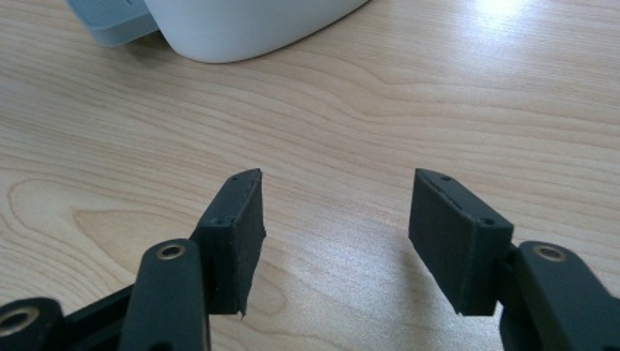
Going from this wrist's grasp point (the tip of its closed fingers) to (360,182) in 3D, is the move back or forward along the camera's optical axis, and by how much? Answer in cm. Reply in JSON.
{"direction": "forward", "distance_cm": 2.2}

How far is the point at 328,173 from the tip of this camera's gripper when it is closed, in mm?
27

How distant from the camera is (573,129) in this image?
139 mm

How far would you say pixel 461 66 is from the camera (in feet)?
0.554

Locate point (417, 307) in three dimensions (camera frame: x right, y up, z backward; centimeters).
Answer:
(3.6, -4.4, -10.5)

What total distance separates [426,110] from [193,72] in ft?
0.437

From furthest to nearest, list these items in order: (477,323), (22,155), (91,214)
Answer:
(22,155) > (91,214) > (477,323)

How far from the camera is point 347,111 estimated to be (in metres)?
0.158

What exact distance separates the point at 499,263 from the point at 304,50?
0.159 meters

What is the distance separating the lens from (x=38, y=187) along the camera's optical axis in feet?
0.487

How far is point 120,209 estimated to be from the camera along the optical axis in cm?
13.7

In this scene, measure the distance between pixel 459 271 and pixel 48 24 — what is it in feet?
1.041

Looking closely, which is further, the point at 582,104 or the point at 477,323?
the point at 582,104

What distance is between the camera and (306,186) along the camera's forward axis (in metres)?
0.135

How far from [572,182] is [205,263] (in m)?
0.140

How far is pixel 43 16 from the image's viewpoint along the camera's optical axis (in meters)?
0.248

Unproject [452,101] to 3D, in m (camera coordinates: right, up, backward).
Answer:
(0.070, 0.036, -0.155)

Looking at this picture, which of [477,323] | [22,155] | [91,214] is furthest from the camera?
[22,155]

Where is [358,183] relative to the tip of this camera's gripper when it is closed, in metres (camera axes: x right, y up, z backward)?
(0.012, 0.003, -0.022)

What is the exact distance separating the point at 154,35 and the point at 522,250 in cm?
23.9

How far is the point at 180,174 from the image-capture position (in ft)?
0.477

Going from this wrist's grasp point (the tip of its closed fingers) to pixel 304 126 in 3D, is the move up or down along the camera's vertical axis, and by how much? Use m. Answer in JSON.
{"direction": "up", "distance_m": 0.030}

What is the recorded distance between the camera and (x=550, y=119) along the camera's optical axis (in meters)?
0.144

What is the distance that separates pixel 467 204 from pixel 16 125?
22.7 centimetres

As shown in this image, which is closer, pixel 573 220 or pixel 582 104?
pixel 573 220

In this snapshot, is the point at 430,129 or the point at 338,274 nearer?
the point at 338,274

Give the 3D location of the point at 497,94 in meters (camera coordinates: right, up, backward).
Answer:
(0.093, 0.040, -0.155)
